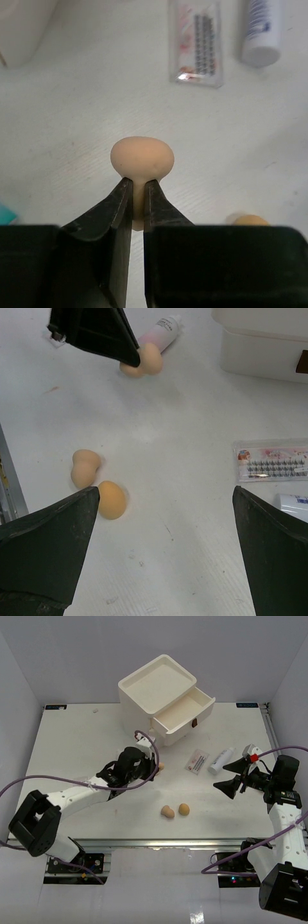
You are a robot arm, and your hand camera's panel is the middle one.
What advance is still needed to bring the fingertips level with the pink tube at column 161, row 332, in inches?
15.6
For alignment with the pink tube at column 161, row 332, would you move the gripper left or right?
left
